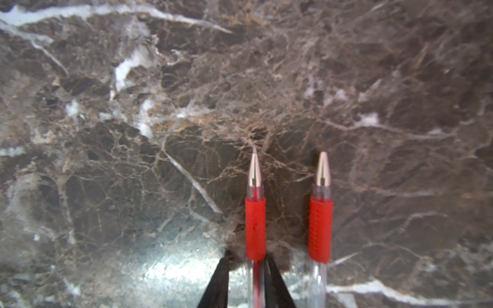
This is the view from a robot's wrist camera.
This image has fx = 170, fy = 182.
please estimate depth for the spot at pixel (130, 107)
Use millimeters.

Around 95 millimeters

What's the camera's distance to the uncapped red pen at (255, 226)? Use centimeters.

Around 8.7 centimeters

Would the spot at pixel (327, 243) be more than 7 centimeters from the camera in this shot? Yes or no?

Yes

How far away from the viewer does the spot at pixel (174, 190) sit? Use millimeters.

Around 98 millimeters

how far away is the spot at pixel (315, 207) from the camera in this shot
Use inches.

Around 3.4 inches

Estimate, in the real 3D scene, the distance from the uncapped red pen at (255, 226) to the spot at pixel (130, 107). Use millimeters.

Around 90 millimeters

